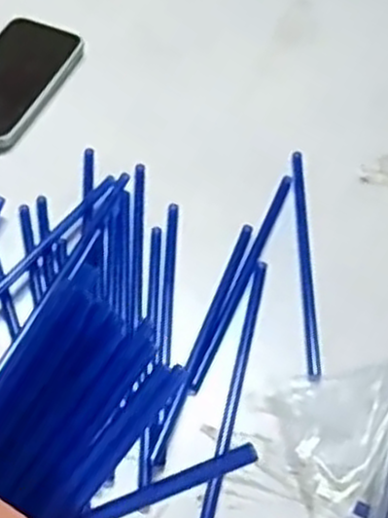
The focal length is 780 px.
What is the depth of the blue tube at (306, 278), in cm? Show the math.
Edge pixels: (297, 152), (314, 379)
True size: about 17.4 cm
Size in the image = sqrt((314 - 297)^2 + (379 - 152)^2) = 228 px
Depth = focal length * true size / size in the image = 780 * 17.4 / 228 = 59.5 cm
